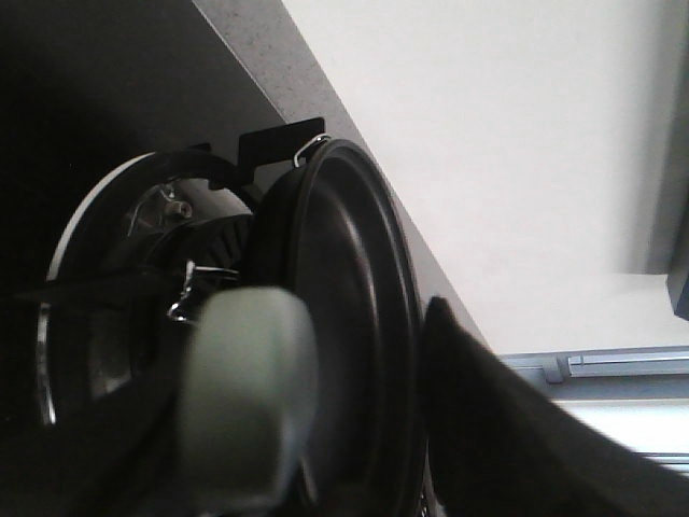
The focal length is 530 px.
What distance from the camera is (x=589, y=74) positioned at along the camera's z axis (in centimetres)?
44.7

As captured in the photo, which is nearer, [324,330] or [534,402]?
[534,402]

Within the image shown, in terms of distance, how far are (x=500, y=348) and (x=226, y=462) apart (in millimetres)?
1183

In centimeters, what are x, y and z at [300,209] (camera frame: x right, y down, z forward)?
(-1.4, -0.8, 17.1)

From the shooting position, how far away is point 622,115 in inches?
19.22

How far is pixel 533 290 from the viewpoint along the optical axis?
0.875 m

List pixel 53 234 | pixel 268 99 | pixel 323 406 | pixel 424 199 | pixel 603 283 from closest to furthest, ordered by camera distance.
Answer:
pixel 53 234
pixel 323 406
pixel 268 99
pixel 424 199
pixel 603 283

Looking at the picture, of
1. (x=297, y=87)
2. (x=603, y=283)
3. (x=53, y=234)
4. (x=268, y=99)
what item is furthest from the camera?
(x=603, y=283)

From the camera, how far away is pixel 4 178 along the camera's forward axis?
7.08 inches

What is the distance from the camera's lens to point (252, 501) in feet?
0.270

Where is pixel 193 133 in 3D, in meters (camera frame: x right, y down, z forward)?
(-0.081, -0.054, 0.283)

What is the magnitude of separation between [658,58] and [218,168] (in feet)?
1.213

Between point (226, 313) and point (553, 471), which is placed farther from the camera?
point (226, 313)

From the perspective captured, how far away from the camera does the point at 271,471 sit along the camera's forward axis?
8.2cm

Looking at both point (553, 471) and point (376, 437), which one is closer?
point (553, 471)

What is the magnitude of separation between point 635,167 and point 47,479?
0.608 meters

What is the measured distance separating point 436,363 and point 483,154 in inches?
18.68

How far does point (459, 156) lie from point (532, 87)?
11.5cm

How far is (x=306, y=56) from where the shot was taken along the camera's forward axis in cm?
43.8

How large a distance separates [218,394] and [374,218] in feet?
0.659

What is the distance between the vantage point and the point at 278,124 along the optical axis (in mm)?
373

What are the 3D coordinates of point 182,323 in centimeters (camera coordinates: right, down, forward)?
(-5.9, 3.2, 19.1)

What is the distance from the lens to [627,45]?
417 millimetres
